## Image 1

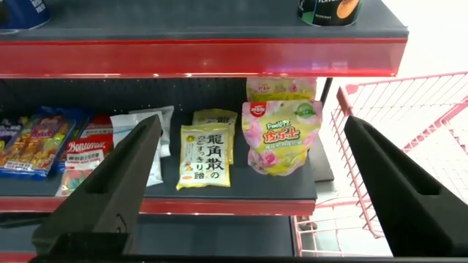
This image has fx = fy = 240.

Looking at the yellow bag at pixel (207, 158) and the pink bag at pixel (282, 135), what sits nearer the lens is the pink bag.
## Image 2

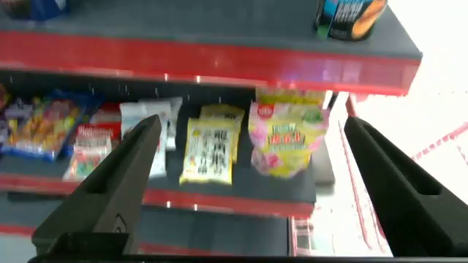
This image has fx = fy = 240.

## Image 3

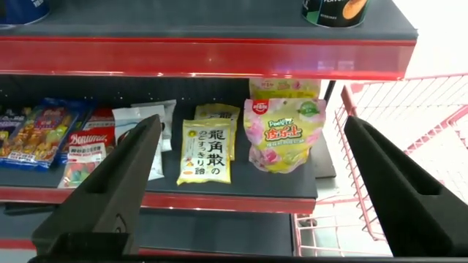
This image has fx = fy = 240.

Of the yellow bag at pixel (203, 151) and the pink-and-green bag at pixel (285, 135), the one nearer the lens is the pink-and-green bag.
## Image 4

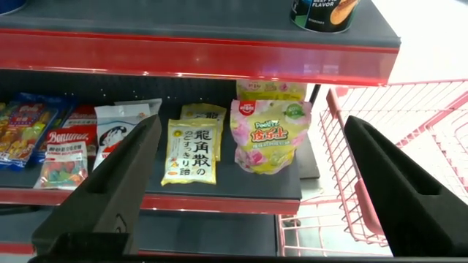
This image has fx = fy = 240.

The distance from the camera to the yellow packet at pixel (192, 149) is 62.0 cm.
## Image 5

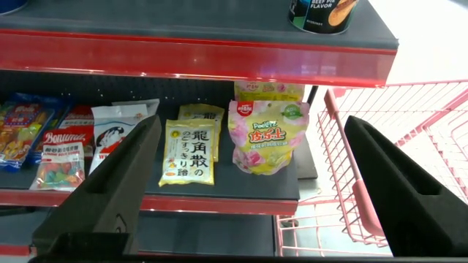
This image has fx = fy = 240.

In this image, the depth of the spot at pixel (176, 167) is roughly 59.2 cm.
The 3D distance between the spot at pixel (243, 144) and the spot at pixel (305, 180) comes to 70.0 cm.
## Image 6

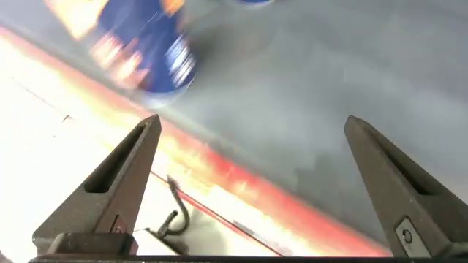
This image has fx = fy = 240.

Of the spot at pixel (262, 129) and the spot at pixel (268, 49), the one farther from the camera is the spot at pixel (268, 49).
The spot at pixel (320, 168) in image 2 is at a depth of 114.3 cm.
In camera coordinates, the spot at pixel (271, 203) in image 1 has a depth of 57.8 cm.
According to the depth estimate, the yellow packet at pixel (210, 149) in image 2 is 63.8 cm from the camera.
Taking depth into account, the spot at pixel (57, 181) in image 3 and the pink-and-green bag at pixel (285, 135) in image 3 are 58.3 cm apart.
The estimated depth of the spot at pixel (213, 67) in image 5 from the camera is 24.8 cm.
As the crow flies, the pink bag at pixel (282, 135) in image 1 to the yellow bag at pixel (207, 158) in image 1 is 20.6 cm.
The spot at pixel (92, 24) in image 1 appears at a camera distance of 26.7 cm.
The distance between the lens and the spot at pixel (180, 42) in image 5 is 23.8 cm.
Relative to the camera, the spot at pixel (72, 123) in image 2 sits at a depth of 69.1 cm.
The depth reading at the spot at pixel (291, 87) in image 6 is 20.6 cm.
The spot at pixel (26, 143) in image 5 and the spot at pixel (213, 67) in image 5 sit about 63.0 cm from each other.
